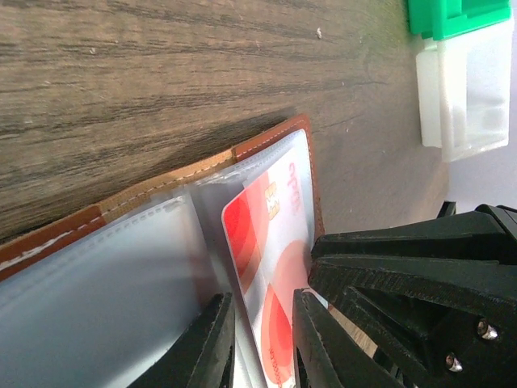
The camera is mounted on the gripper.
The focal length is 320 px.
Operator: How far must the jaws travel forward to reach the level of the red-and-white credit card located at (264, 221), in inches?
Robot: 0.8 in
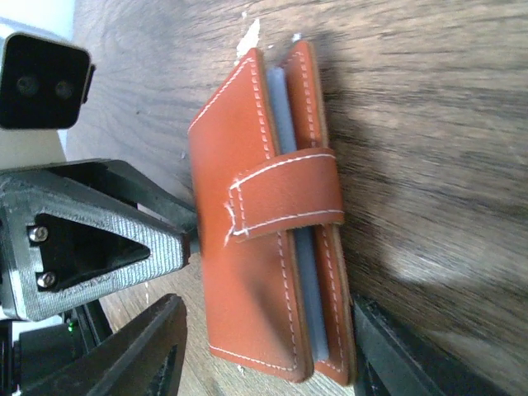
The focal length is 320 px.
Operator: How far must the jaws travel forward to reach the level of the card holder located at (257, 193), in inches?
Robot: 0.7 in
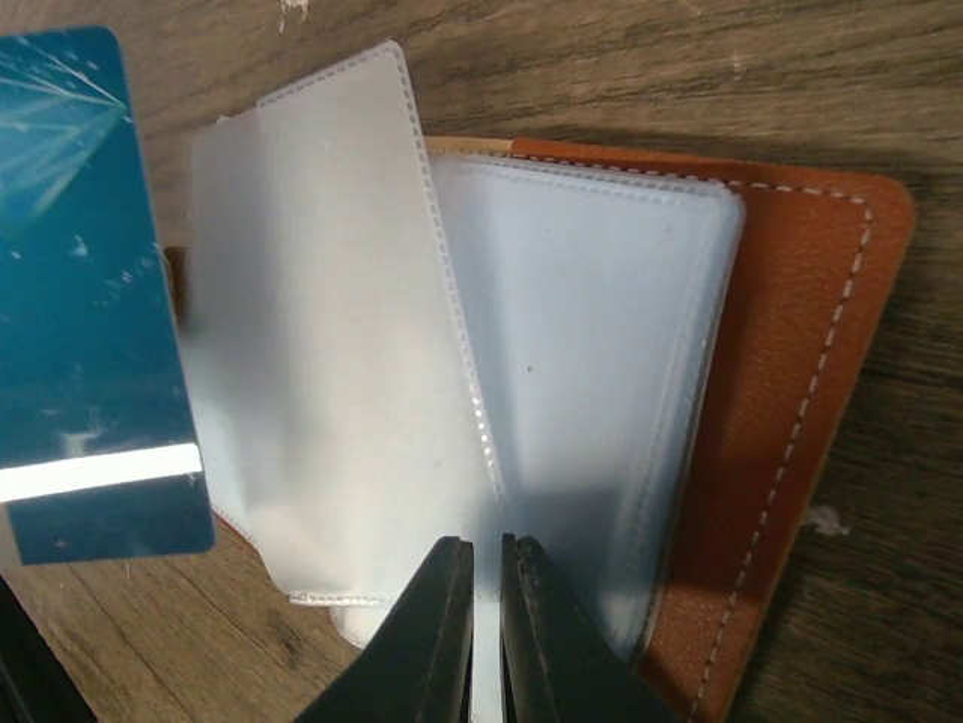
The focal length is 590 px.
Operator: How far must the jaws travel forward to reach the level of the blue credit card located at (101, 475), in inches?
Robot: 0.3 in
